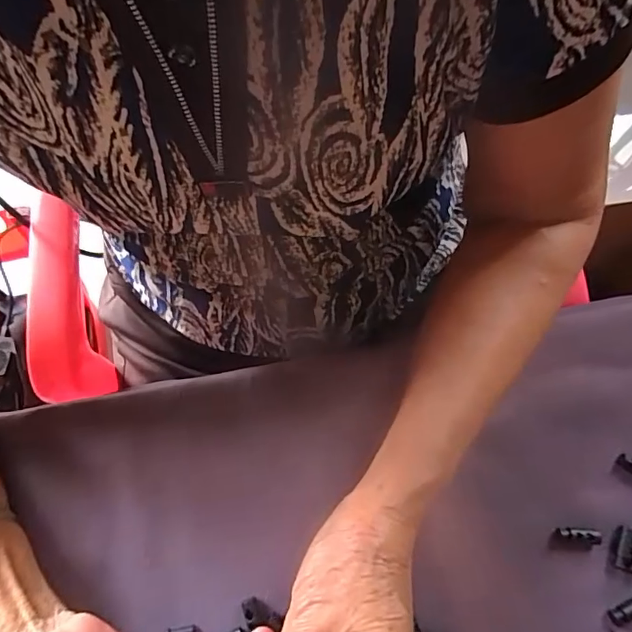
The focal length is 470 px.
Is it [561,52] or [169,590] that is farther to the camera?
[169,590]

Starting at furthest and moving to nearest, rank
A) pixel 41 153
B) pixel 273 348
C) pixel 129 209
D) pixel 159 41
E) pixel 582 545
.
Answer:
pixel 273 348
pixel 582 545
pixel 129 209
pixel 41 153
pixel 159 41

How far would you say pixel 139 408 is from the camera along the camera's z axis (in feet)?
1.01

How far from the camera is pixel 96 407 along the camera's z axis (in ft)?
1.01

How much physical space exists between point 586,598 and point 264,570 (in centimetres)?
19.4

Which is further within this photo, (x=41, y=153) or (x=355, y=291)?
(x=355, y=291)

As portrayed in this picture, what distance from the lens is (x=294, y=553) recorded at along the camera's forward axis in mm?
284

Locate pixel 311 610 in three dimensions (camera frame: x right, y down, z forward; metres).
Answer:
(-0.002, 0.135, 0.218)

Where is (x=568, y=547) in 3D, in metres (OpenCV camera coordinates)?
(0.155, 0.142, 0.295)

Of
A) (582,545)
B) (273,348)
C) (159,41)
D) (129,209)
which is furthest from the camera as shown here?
(273,348)

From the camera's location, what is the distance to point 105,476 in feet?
0.95

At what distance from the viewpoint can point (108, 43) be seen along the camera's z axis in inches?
7.44

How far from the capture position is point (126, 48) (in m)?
0.19

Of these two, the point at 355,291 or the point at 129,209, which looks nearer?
the point at 129,209

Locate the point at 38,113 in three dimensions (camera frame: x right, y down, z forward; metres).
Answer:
(-0.129, -0.094, 0.215)

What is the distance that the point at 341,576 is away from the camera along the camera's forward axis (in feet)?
0.73

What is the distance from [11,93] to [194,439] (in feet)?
0.69

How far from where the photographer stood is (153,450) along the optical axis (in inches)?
11.74

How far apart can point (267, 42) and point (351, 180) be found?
8.0 centimetres

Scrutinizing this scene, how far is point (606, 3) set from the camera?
0.20m

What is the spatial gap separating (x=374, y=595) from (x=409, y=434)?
82 millimetres

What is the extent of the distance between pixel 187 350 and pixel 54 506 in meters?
0.16

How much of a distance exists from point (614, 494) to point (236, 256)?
0.935 feet
